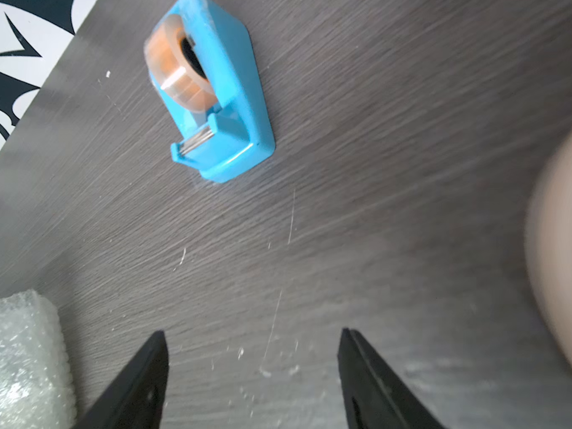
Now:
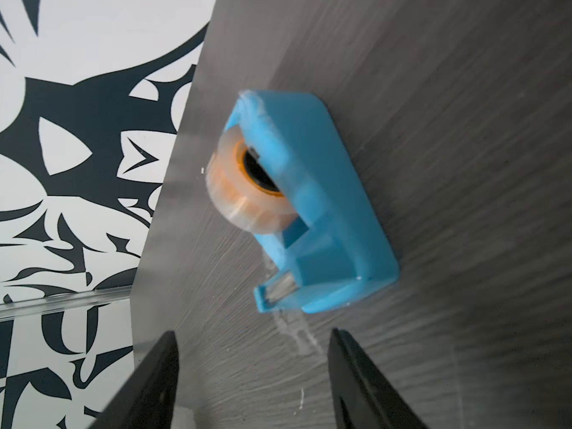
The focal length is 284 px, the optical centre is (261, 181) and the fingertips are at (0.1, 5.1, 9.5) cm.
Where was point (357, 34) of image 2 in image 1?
out of view
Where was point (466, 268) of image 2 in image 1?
[311, 142]
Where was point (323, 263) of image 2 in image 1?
[230, 125]
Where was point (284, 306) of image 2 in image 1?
[193, 162]
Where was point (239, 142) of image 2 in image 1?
[178, 28]
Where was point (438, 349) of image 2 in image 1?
[287, 193]
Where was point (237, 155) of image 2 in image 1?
[177, 37]
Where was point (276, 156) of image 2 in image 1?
[210, 47]
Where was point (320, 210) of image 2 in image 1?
[233, 95]
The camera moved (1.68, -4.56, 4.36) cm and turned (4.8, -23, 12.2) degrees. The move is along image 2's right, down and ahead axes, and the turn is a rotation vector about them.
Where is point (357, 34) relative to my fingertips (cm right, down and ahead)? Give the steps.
In image 1: out of view, so can't triangulate
Depth by eye: about 13.1 cm
Right of the camera: about 4.5 cm
Down from the camera: about -6.3 cm
From the fingertips = (right, down, depth) - fingertips = (4.5, -6.3, 13.1) - (0.1, 5.1, 9.5) = (4.4, -11.4, 3.6) cm
Would closing now pinch that exact spot? no
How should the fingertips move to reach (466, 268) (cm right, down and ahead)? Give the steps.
In image 1: (311, 142)
Lens distortion: small
With the camera's turn undone = (311, 142) rotated by (-4.8, 23, -12.2) degrees = (434, 137)
Shift in y = 137 - 268 = -131 px
Pixels from centre = 137 - 181 = -44 px
Depth = (focal length * move down - pixels from centre * move ahead) / shift = (284 * (-4.56) - (-44) * 4.36) / (-131) = (-1295.04 - (-191.84)) / (-131) = -1103.2 / (-131) = 8.4 cm
Right of the camera: about 6.1 cm
Down from the camera: about 2.4 cm
From the fingertips = (right, down, depth) - fingertips = (6.1, 2.4, 8.4) - (0.1, 5.1, 9.5) = (6.0, -2.7, -1.1) cm
Would closing now pinch that exact spot? no
